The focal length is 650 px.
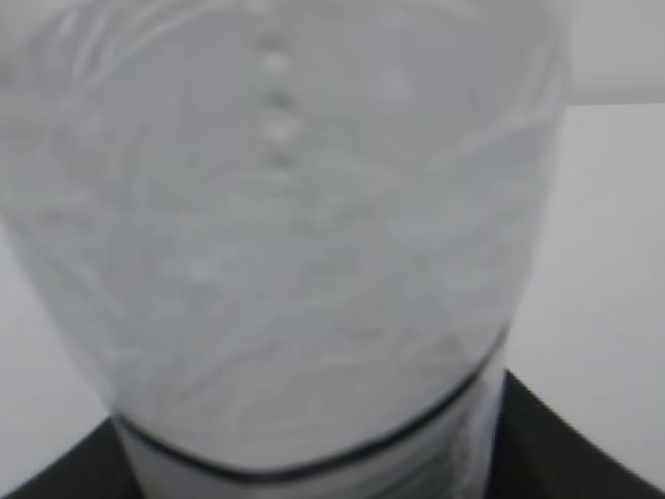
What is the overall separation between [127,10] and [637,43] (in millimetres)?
257

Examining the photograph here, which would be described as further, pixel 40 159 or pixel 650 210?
pixel 40 159

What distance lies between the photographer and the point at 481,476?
10.1cm

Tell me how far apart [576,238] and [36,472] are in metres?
0.20

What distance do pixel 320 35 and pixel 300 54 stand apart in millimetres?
14

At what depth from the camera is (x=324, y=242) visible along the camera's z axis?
0.26 metres

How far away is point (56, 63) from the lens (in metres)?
0.35

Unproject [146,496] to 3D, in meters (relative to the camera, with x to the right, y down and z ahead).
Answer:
(-0.024, 0.032, 0.085)

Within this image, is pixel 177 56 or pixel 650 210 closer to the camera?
pixel 650 210

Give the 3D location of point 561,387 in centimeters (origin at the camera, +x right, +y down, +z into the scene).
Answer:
(7.0, 4.2, 20.2)

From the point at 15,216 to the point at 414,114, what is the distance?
7.61 inches

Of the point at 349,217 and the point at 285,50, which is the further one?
the point at 285,50

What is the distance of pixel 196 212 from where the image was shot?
27.7cm

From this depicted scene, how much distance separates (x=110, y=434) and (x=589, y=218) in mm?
219

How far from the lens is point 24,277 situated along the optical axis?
10.83 inches

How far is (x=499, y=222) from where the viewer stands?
27.1 cm

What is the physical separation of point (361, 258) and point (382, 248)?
0.01m

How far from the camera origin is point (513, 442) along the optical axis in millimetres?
87

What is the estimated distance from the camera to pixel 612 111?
0.32m

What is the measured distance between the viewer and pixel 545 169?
29.3cm

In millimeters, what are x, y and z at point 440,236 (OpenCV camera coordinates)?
(44, -6, 269)
